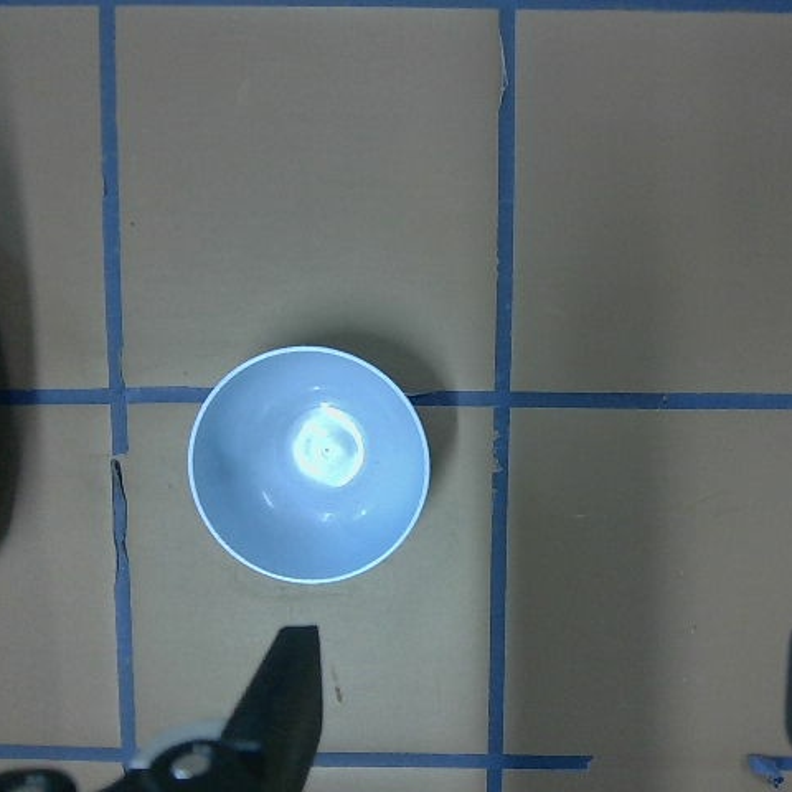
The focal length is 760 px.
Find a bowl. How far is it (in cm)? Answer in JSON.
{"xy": [311, 449], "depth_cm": 48.6}
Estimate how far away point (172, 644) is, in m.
0.506
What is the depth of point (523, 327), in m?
0.481
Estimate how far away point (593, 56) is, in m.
0.463
